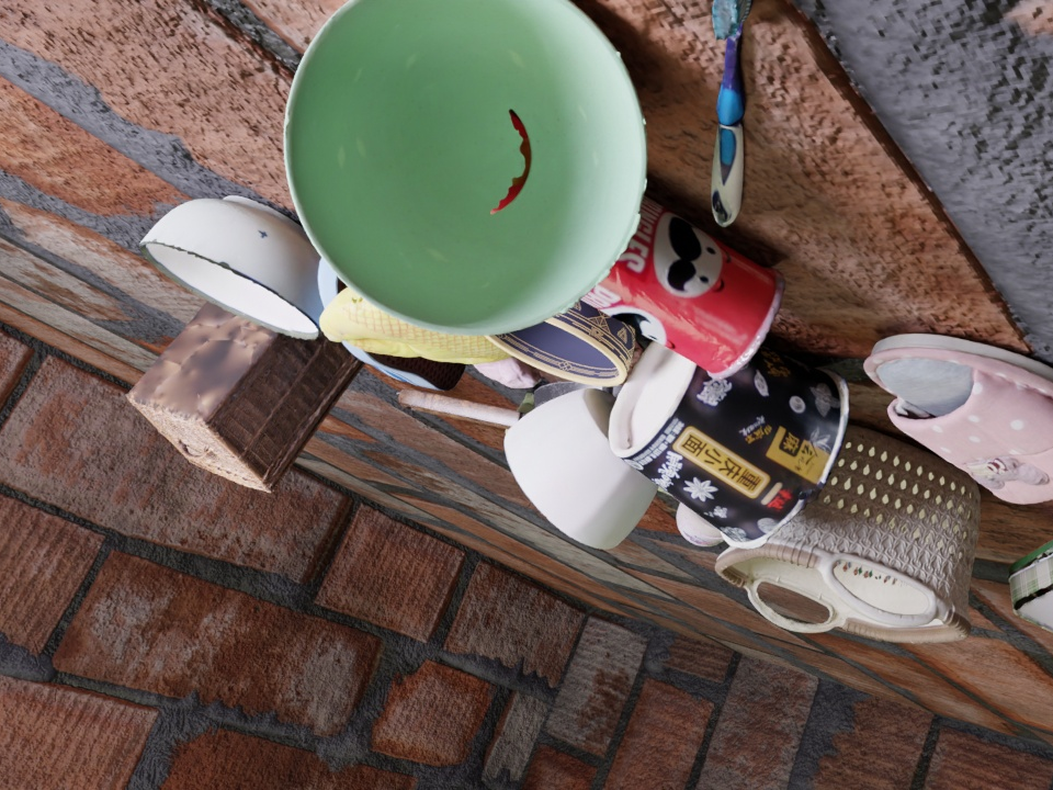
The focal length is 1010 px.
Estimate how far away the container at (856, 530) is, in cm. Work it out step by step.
Edge pixels: (715, 563), (973, 563)
True span: about 21.6 cm
Apparent span = 973 - 715 = 258 px
Depth = focal length * true span / apparent span = 1010 * 21.6 / 258 = 84.6 cm
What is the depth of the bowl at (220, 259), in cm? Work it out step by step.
Edge pixels: (143, 236), (319, 333)
True span: about 16.7 cm
Apparent span = sqrt((319 - 143)^2 + (333 - 236)^2) = 201 px
Depth = focal length * true span / apparent span = 1010 * 16.7 / 201 = 83.9 cm
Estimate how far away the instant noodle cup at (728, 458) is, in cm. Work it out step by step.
Edge pixels: (608, 432), (845, 432)
True span: about 15.7 cm
Apparent span = 845 - 608 = 237 px
Depth = focal length * true span / apparent span = 1010 * 15.7 / 237 = 66.9 cm
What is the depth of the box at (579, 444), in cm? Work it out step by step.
Edge pixels: (517, 484), (655, 484)
True span: about 13.9 cm
Apparent span = 655 - 517 = 138 px
Depth = focal length * true span / apparent span = 1010 * 13.9 / 138 = 101.7 cm
